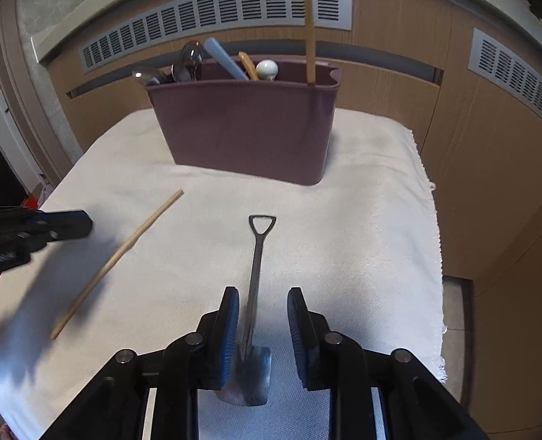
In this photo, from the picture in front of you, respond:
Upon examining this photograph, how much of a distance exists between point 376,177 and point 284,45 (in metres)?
0.255

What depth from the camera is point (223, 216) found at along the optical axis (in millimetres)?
208

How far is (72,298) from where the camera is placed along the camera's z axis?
0.154m

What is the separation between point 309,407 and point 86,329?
0.186 meters

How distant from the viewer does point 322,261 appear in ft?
0.564

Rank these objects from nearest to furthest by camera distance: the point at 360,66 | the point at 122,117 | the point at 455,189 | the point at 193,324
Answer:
the point at 193,324, the point at 360,66, the point at 455,189, the point at 122,117

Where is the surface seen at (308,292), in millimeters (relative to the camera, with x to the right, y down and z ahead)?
(26, 50, 158)

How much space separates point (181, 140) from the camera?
23.1cm

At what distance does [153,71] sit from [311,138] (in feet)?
0.600

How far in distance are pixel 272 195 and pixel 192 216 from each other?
7.8 centimetres

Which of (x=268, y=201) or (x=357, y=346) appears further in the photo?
(x=268, y=201)

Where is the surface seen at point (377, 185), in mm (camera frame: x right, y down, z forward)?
(105, -34, 212)

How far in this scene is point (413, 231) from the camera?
0.180 meters

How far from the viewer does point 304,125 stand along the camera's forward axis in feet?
0.584

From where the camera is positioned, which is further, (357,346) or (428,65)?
(428,65)

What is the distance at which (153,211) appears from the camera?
0.218m

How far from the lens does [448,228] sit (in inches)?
17.74
